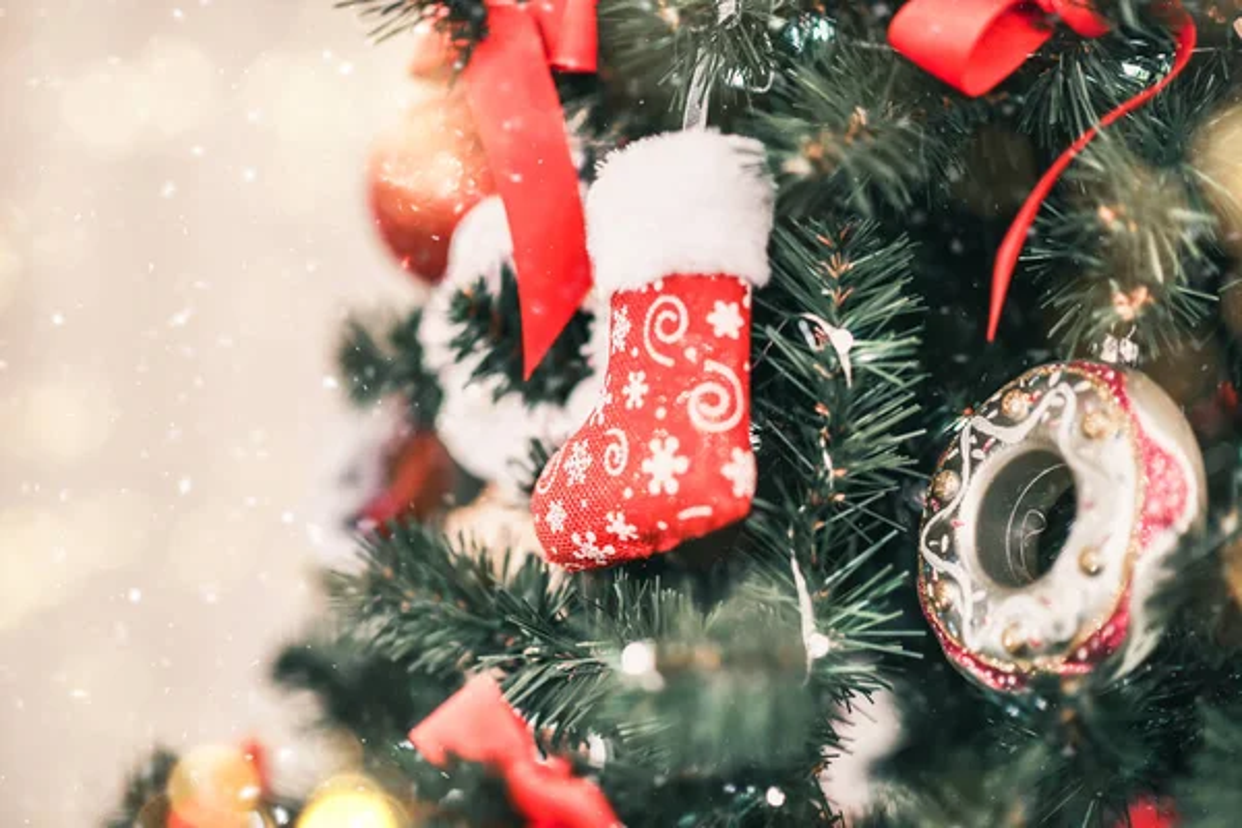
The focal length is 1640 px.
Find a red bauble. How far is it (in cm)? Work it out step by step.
Position in the image: (427, 181)
Endpoints: (410, 272), (446, 90)
Apparent size = sqrt((446 - 410)**2 + (272 - 90)**2) = 186 px
Physical size ~ 6.8 cm
Distance from the camera = focal length * physical size / apparent size = 1640 * 6.8 / 186 = 60.0 cm
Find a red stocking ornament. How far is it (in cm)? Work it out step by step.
Position in the image: (667, 355)
Endpoints: (622, 562), (708, 131)
Apparent size = sqrt((708 - 622)**2 + (562 - 131)**2) = 439 px
Physical size ~ 13.0 cm
Distance from the camera = focal length * physical size / apparent size = 1640 * 13.0 / 439 = 48.6 cm
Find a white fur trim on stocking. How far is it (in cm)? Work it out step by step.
Position in the image: (679, 210)
Endpoints: (588, 232), (773, 189)
Apparent size = sqrt((773 - 588)**2 + (232 - 189)**2) = 190 px
Physical size ~ 5.6 cm
Distance from the camera = focal length * physical size / apparent size = 1640 * 5.6 / 190 = 48.3 cm
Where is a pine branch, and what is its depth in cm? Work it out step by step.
Position in the image: (824, 388)
Endpoints: (824, 516), (837, 226)
Apparent size = sqrt((837 - 824)**2 + (516 - 226)**2) = 290 px
Physical size ~ 8.0 cm
Distance from the camera = focal length * physical size / apparent size = 1640 * 8.0 / 290 = 45.2 cm
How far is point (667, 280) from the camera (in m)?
0.488
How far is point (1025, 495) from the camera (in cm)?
44.2
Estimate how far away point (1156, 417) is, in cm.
40.6
